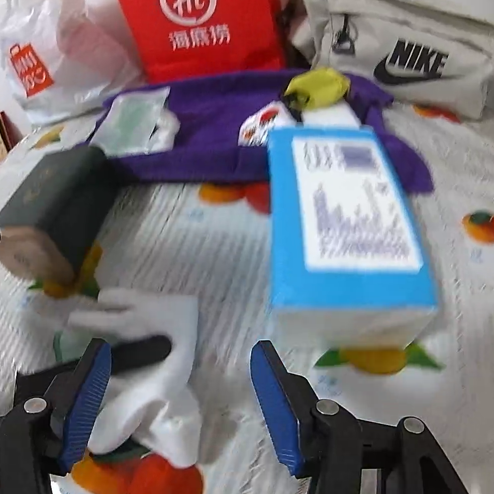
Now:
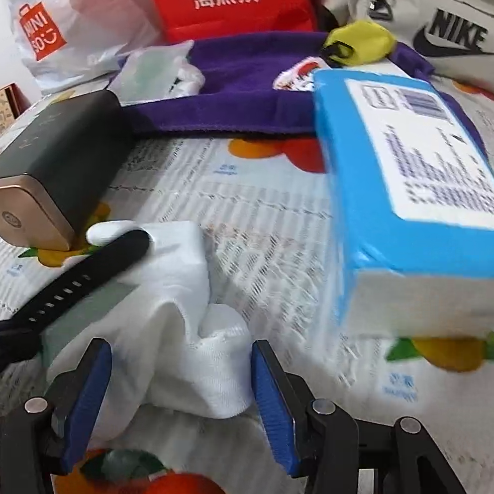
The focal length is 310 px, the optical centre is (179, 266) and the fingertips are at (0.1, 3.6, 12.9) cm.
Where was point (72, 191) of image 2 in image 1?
[71, 236]
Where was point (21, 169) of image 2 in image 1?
[29, 221]
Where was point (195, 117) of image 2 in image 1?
[170, 169]
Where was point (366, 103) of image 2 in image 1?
[304, 166]
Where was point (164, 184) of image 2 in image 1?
[146, 228]
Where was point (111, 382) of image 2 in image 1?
[109, 385]
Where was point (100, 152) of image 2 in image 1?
[91, 201]
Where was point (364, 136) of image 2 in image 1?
[296, 200]
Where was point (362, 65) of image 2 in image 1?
[317, 110]
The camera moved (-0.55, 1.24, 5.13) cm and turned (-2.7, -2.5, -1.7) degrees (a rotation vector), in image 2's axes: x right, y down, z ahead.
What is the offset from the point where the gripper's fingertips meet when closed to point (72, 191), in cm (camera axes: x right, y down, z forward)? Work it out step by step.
Same point in image 1: (71, 236)
Lens distortion: too large to triangulate
Estimated depth ~ 19.4 cm
Right of the camera ~ -7.2 cm
Down from the camera ~ -5.0 cm
From the fingertips = (right, down, depth) - fingertips = (-7.2, -5.0, 19.4) - (0.1, 3.6, 12.9) = (-7.3, -8.6, 6.5) cm
Between the fingers? no
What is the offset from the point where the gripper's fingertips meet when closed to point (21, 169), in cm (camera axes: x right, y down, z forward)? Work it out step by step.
Same point in image 1: (29, 221)
Lens distortion: too large to triangulate
Estimated depth ~ 16.9 cm
Right of the camera ~ -9.9 cm
Down from the camera ~ -6.1 cm
From the fingertips = (right, down, depth) - fingertips = (-9.9, -6.1, 16.9) - (0.1, 3.6, 12.9) = (-10.0, -9.7, 4.0) cm
Between the fingers? no
